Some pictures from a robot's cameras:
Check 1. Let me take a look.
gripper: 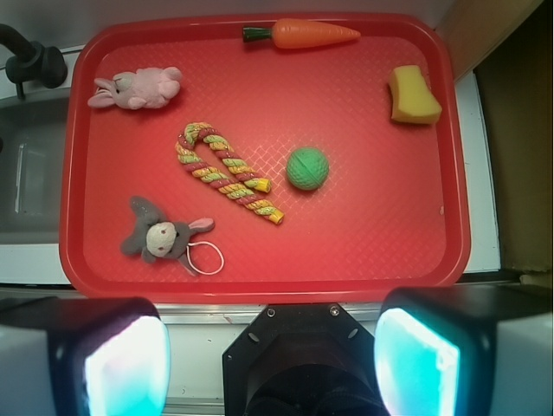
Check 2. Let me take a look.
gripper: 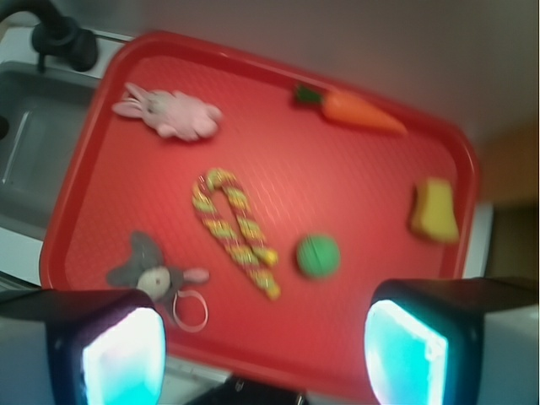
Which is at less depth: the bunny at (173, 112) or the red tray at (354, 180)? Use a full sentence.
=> Measured from the camera, the closer of the bunny at (173, 112) and the red tray at (354, 180) is the bunny.
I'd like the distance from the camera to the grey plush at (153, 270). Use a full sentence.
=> The grey plush at (153, 270) lies at roughly 23.9 centimetres from the camera.
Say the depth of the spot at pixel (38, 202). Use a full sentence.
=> Along the camera's viewing axis, the spot at pixel (38, 202) is 27.6 centimetres out.
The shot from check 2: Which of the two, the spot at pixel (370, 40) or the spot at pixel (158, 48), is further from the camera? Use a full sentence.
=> Of the spot at pixel (370, 40) and the spot at pixel (158, 48), the more remote from the camera is the spot at pixel (158, 48).
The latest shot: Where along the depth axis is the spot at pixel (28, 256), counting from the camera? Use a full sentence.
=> The distance between the lens and the spot at pixel (28, 256) is 27.0 centimetres.
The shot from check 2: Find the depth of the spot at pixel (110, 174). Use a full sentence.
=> The spot at pixel (110, 174) sits 27.5 centimetres from the camera.
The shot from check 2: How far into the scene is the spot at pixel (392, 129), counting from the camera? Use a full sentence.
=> From the lens, the spot at pixel (392, 129) is about 29.7 centimetres away.
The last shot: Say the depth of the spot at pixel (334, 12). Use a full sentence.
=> The image puts the spot at pixel (334, 12) at a depth of 22.4 centimetres.
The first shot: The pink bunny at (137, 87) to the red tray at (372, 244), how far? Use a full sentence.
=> Taking depth into account, the pink bunny at (137, 87) and the red tray at (372, 244) are 28.5 centimetres apart.
